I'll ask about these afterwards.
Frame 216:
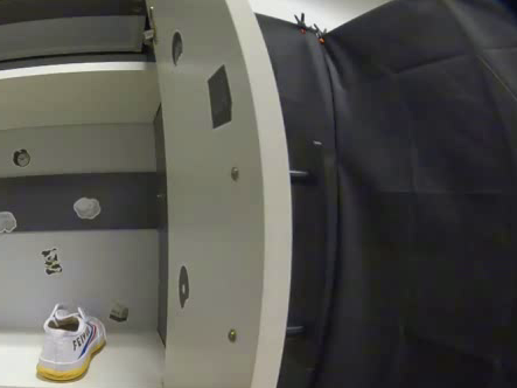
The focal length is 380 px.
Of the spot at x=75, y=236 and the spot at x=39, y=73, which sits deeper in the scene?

spot at x=75, y=236

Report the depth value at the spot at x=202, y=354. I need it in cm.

24.7

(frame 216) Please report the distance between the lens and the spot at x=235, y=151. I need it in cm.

21.3

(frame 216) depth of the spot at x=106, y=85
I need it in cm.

46.6

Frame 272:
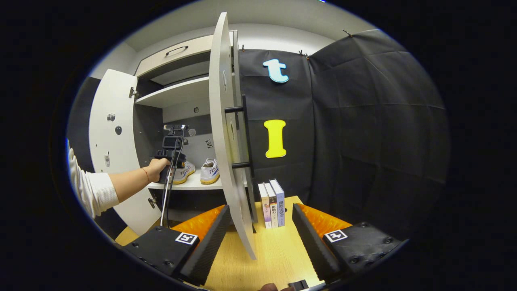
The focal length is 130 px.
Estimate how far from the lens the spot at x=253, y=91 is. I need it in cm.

90.2

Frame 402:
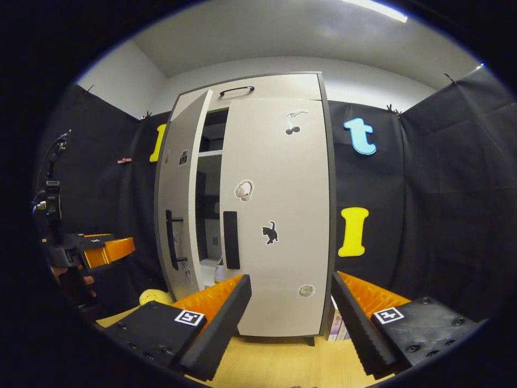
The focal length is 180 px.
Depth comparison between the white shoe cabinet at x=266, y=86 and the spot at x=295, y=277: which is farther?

white shoe cabinet at x=266, y=86

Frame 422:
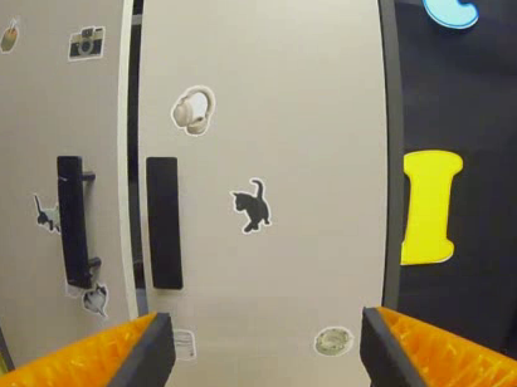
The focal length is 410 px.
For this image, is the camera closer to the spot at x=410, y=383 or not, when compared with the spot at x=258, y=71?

yes

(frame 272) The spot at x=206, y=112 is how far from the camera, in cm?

66.1

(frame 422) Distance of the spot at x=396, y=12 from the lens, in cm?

88.1

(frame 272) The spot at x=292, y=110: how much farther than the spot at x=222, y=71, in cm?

80.4

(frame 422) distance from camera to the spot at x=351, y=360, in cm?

42.2

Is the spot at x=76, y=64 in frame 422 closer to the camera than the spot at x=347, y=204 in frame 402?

yes

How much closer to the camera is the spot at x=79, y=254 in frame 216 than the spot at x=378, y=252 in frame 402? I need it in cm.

18.1

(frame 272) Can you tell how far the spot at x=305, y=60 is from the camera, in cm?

92.4

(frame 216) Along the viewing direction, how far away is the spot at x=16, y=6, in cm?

41.6

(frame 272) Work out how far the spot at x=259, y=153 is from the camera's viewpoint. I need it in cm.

98.8

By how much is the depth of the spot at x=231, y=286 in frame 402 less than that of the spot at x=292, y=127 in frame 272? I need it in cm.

88.1

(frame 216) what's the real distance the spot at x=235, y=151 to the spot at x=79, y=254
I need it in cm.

53.1

